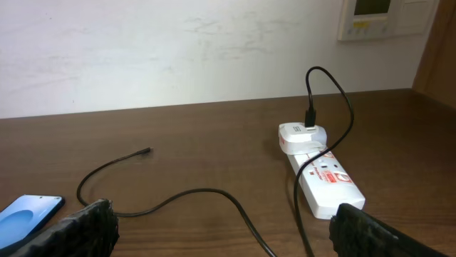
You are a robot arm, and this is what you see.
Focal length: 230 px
| the socket near 324,177 distance to camera (centimetres) | 31 |
| the socket near 324,177 lateral side | right |
